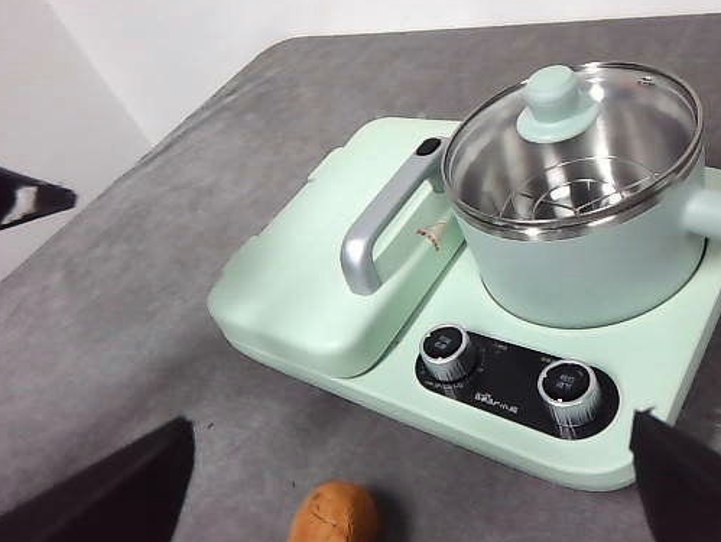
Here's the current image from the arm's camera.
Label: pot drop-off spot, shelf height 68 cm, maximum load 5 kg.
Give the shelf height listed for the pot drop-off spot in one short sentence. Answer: The shelf height for the pot drop-off spot is 68 cm.
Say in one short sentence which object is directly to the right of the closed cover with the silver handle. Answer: The pot with the clear lid is to the right of the closed cover.
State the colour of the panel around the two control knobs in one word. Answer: Black
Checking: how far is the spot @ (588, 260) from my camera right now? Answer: 35.7 centimetres
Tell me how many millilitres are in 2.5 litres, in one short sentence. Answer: There are 2500 millilitres in 2.5 litres.
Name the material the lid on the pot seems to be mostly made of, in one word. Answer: Glass
